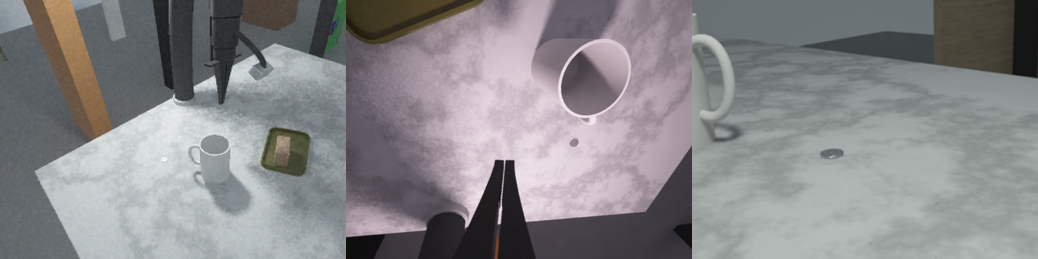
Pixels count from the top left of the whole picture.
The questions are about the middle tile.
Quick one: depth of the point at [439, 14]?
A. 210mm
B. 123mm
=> A. 210mm
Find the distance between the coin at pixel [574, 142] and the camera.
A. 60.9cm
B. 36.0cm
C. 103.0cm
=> B. 36.0cm
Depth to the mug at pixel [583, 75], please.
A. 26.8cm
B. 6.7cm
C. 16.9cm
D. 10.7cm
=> A. 26.8cm
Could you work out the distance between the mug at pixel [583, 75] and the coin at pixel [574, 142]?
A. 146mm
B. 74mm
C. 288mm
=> A. 146mm
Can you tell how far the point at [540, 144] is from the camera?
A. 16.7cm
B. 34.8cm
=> B. 34.8cm
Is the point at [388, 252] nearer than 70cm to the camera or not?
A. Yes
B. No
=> B. No
